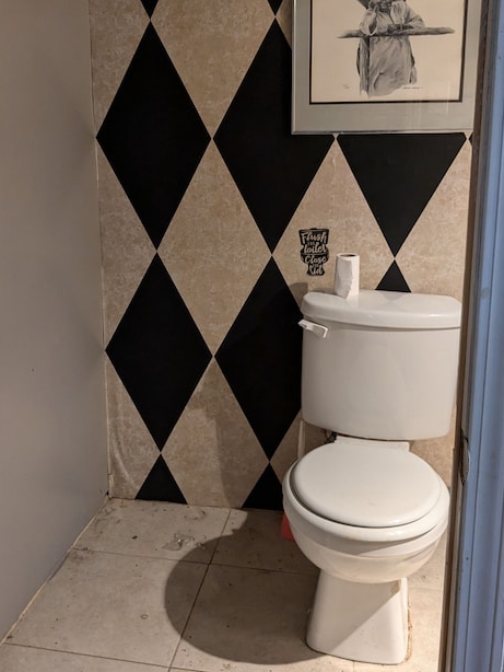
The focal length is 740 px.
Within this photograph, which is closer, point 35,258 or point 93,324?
point 35,258

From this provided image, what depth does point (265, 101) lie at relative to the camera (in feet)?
7.10

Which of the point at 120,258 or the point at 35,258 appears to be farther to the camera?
the point at 120,258

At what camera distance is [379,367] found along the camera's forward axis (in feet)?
6.71

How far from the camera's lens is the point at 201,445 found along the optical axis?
2.50 m

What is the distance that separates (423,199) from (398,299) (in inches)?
12.3

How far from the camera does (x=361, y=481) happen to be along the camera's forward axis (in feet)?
5.99

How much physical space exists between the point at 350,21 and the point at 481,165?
4.87 feet

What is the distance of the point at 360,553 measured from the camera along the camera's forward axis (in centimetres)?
168

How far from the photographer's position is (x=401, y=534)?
5.46 ft

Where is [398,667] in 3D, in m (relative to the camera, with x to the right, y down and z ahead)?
(0.36, 0.82, 1.89)

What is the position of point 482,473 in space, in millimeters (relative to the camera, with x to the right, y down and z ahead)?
(248, 147, 809)

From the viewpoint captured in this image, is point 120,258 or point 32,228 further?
point 120,258

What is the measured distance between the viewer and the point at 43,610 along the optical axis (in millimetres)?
2054

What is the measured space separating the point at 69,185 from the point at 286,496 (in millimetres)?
1070

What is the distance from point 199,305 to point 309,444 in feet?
1.88

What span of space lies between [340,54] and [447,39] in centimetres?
30

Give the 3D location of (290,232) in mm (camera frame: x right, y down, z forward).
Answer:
(118, -318, 2253)

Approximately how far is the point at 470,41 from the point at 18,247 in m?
1.34

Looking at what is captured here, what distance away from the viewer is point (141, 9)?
2.15m

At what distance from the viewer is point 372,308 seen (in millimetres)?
2045
